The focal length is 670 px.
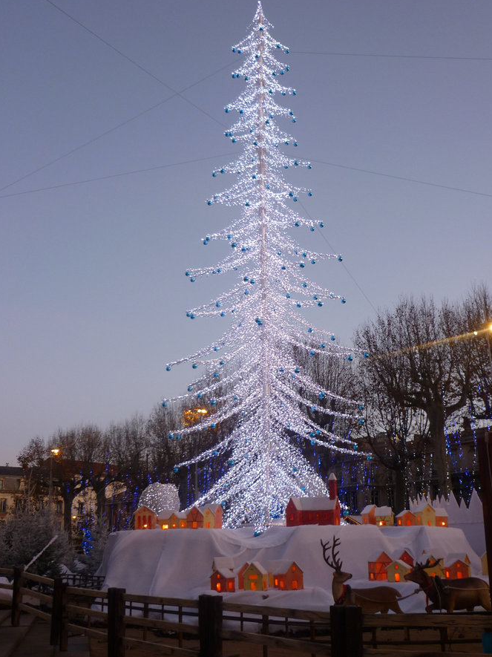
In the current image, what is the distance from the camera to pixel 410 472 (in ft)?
133

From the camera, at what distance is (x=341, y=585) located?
15343 mm

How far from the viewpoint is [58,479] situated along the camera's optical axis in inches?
2041

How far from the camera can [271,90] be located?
25.4 m

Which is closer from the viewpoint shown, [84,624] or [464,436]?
[84,624]

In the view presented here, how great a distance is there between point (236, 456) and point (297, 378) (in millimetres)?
3820

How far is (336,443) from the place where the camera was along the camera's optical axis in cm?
4028

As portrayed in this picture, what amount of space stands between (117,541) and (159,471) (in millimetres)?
24877

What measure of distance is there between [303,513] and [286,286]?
7996 mm

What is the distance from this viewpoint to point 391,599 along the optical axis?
15.9m

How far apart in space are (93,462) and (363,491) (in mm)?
20956

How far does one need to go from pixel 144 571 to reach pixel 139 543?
1019mm

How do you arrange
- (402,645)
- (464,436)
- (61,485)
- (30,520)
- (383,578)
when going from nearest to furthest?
(402,645), (383,578), (30,520), (464,436), (61,485)

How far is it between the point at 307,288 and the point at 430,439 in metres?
15.1

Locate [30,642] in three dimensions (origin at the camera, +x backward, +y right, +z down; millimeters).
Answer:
(-13267, -4210, 6122)

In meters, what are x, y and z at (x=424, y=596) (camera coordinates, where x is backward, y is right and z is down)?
(-18.71, 4.97, 7.45)

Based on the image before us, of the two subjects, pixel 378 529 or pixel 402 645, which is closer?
pixel 402 645

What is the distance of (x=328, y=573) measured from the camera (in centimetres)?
2020

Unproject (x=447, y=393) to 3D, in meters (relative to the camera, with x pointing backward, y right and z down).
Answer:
(-32.83, 9.87, 3.19)

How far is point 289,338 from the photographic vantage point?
23996 mm

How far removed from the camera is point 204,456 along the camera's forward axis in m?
25.0

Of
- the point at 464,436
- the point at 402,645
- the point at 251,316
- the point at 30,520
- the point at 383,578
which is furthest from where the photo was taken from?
the point at 464,436

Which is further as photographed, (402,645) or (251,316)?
(251,316)
